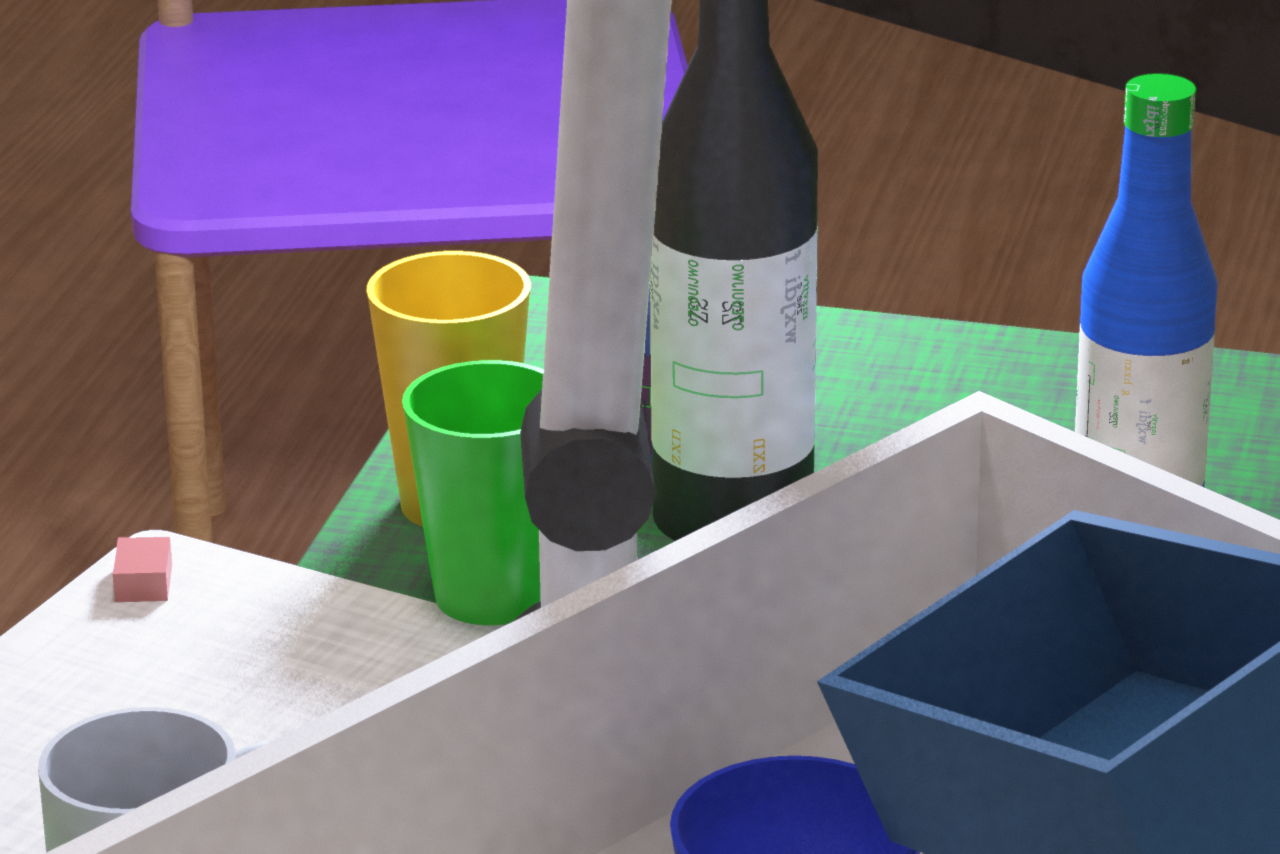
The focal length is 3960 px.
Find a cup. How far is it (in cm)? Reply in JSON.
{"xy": [475, 487], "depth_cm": 173.2}
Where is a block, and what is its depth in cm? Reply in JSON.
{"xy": [142, 569], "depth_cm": 179.1}
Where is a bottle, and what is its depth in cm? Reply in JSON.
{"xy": [1150, 296], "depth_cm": 173.9}
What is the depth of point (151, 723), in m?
1.551
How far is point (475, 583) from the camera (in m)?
1.762
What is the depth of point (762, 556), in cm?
162.1
